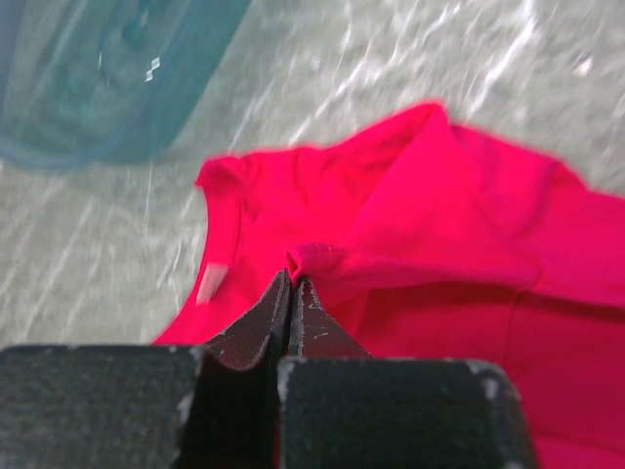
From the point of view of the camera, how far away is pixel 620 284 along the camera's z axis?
20.2 cm

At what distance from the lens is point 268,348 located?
0.257 feet

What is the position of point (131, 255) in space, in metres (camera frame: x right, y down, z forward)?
(-0.146, 0.015, 0.310)

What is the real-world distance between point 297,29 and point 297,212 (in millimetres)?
154

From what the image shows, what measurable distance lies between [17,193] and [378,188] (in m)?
0.34

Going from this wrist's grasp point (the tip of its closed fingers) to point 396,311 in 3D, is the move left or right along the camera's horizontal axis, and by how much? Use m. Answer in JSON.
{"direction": "right", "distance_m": 0.058}

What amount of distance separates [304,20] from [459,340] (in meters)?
0.26

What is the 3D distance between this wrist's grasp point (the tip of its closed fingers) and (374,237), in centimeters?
9.1

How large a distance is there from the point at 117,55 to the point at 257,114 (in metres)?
0.16

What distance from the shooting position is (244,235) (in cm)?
27.7

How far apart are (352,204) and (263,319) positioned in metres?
0.16

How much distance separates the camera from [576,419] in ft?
0.66

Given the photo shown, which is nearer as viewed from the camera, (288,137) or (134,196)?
(288,137)

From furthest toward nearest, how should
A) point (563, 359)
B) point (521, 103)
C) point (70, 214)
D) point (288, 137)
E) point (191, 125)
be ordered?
point (70, 214), point (191, 125), point (288, 137), point (521, 103), point (563, 359)

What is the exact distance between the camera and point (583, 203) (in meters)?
0.22

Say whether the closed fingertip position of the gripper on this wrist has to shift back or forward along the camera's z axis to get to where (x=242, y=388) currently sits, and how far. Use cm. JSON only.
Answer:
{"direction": "back", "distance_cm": 10.4}

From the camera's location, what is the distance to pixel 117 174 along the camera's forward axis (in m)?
0.33

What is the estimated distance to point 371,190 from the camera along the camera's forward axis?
0.24 meters

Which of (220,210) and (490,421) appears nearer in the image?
(490,421)

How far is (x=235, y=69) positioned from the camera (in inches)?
12.19

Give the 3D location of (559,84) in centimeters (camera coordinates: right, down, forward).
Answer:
(15.7, -9.6, 23.9)

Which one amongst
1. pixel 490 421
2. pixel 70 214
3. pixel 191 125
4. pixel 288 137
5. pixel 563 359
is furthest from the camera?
pixel 70 214

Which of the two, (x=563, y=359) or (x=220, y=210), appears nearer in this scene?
(x=563, y=359)

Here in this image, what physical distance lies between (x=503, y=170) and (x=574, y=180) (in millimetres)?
41

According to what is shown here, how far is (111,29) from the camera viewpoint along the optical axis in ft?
1.16

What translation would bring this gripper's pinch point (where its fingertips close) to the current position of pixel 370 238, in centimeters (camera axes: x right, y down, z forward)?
(4.1, -1.7, 7.8)

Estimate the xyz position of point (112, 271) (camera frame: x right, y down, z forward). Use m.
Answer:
(-0.163, 0.028, 0.313)
